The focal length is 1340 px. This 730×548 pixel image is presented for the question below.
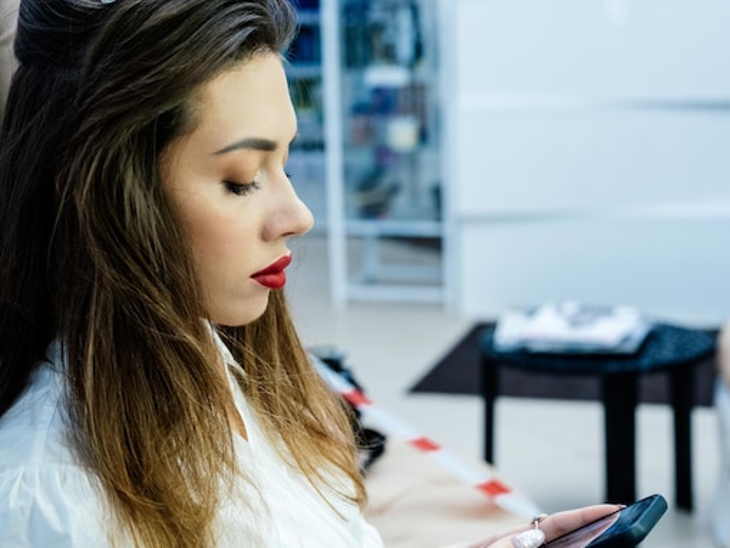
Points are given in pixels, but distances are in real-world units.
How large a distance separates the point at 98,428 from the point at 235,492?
149 millimetres

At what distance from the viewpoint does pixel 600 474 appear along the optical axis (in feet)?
12.2

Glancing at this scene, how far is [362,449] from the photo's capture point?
2.28 m

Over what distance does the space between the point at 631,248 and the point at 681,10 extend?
37.6 inches

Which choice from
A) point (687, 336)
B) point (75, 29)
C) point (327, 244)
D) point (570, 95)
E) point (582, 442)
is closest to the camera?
point (75, 29)

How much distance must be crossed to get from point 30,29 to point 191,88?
16 centimetres

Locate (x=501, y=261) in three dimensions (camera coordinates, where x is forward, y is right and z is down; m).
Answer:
(5.62, 0.57, -0.05)

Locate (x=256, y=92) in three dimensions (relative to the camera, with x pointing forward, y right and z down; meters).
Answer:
(1.15, -0.09, -0.16)

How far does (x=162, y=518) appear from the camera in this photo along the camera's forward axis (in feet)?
3.52

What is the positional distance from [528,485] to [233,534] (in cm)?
262

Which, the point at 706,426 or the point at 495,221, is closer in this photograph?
the point at 706,426

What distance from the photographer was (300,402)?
4.75ft

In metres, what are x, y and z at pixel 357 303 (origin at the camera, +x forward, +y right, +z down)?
(6.08, -0.03, 0.13)

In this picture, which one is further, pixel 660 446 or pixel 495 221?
pixel 495 221

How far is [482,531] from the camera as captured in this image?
218 cm

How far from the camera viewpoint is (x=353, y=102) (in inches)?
236

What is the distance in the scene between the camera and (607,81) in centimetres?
533

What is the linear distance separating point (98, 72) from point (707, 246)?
4.56 m

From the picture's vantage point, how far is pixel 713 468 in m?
3.76

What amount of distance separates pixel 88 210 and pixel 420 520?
1.28 m

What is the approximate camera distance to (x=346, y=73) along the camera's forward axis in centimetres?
591

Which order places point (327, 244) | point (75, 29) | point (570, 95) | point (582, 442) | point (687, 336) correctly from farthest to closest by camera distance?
point (327, 244)
point (570, 95)
point (582, 442)
point (687, 336)
point (75, 29)

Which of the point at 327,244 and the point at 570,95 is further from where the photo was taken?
the point at 327,244
